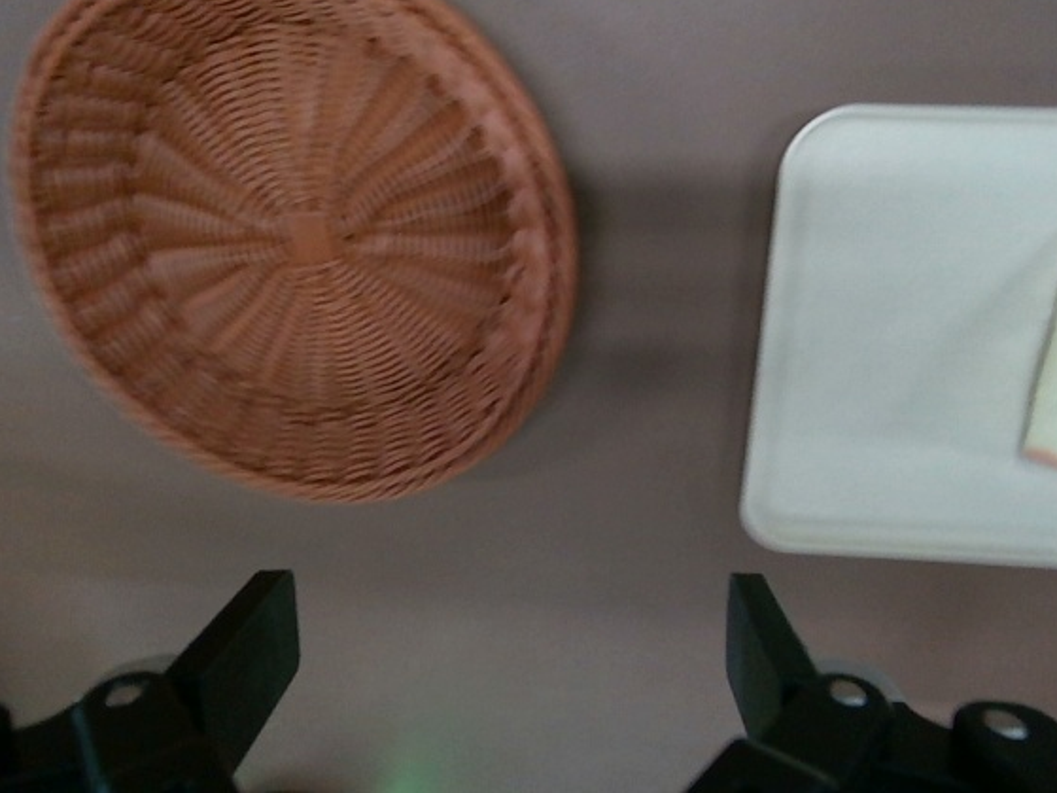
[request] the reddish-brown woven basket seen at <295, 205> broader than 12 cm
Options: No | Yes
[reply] Yes
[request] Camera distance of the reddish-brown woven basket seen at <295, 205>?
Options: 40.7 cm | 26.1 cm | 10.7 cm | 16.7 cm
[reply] 40.7 cm
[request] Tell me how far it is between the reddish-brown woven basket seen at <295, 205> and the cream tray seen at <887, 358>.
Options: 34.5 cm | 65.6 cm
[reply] 34.5 cm
